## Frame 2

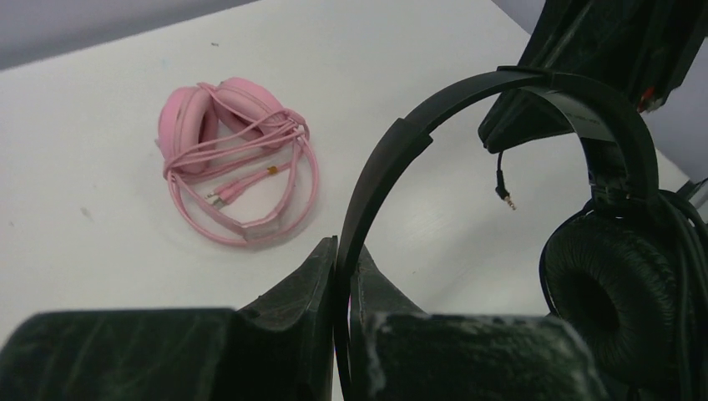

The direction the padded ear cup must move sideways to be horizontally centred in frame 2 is left.
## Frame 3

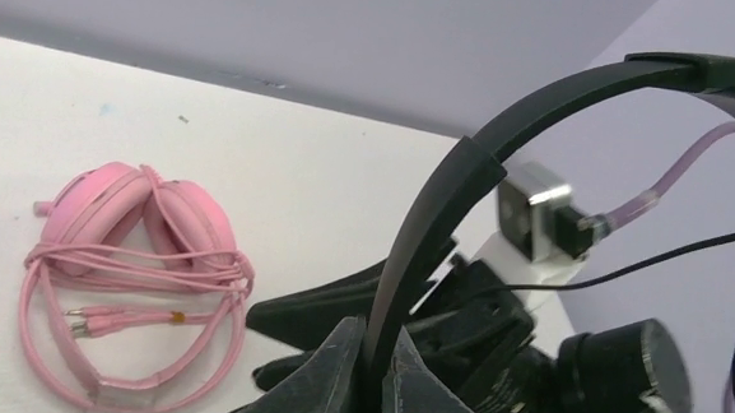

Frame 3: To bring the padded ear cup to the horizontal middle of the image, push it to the right.
